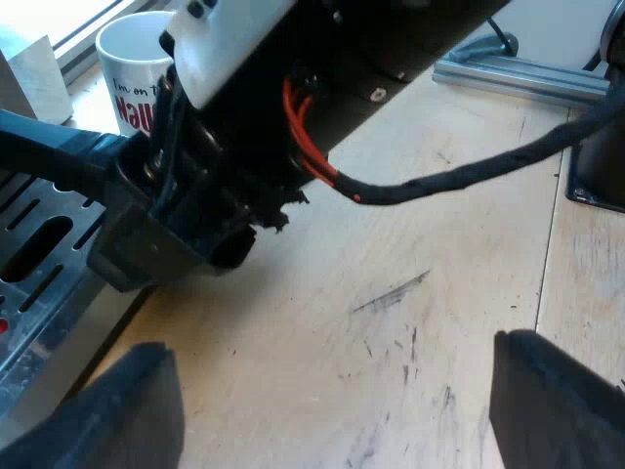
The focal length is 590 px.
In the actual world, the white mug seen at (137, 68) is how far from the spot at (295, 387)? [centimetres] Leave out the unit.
25.4

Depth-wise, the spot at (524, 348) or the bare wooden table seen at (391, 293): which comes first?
spot at (524, 348)

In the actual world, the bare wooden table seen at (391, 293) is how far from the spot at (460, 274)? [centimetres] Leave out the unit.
5.4

